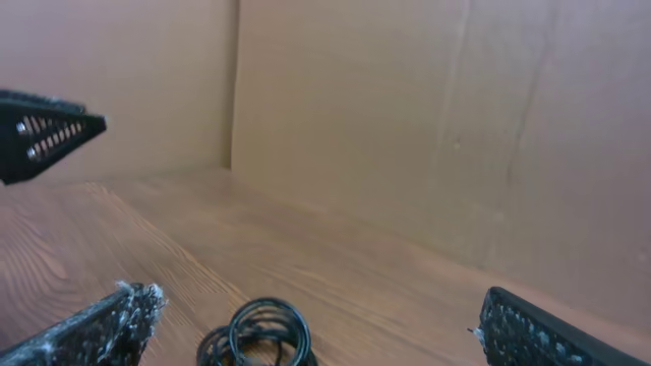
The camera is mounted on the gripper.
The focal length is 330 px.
Q: I'm trying to tell which is farther from the camera, point x=99, y=123 or the brown cardboard wall at x=408, y=121.
A: The brown cardboard wall at x=408, y=121
Q: I'm trying to tell which is farther from the camera, point x=221, y=295 or point x=144, y=243.
A: Point x=144, y=243
Q: I'm trying to tell which is farther from the camera, point x=597, y=306 or point x=159, y=196.
A: Point x=159, y=196
Q: Point x=334, y=249 — depth? Measure in cm. A rough figure will do. Say it as you would aloud.
A: Sixty-four centimetres
